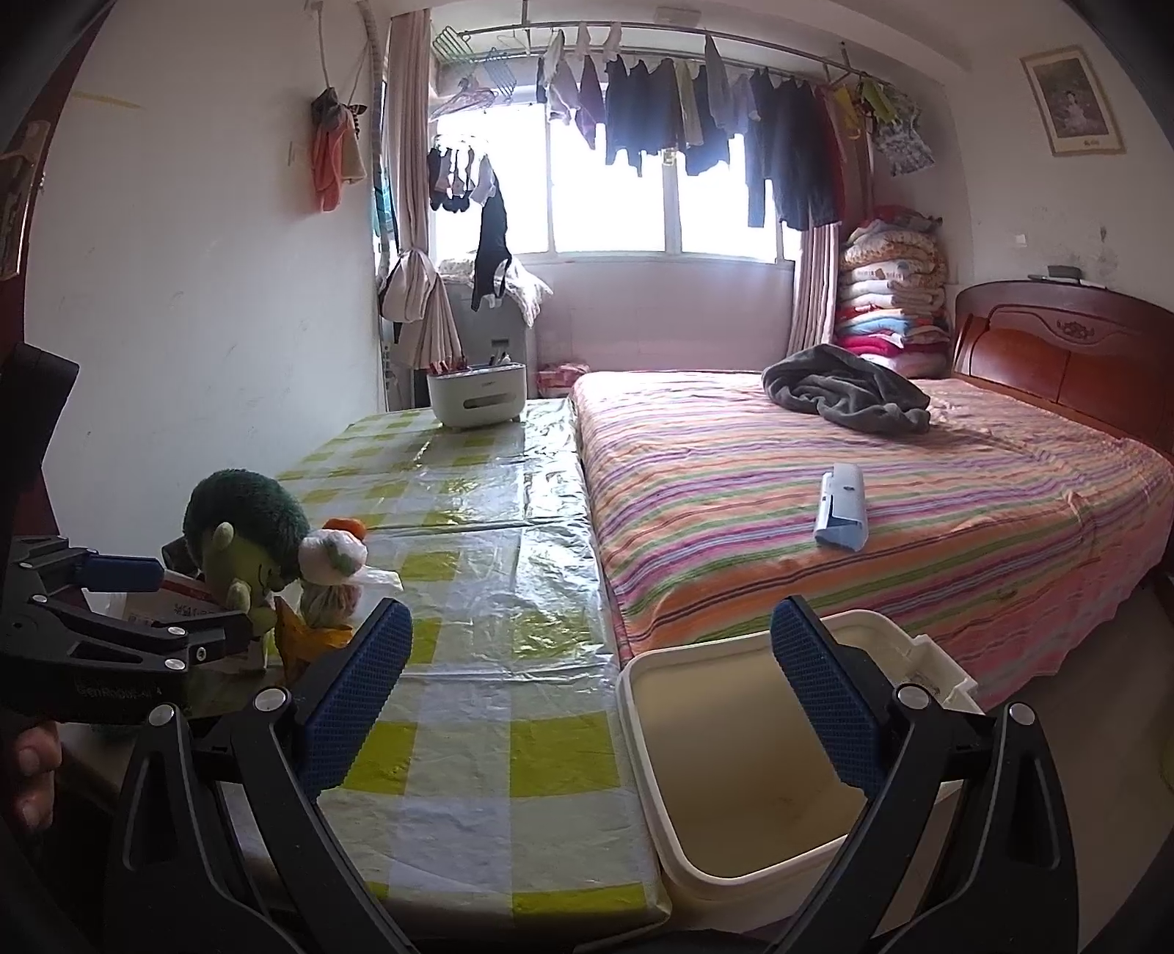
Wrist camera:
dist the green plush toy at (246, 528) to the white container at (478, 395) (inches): 26.7
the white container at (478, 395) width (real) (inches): 4.7
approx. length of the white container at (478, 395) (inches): 8.0
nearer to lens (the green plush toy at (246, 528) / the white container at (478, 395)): green plush toy
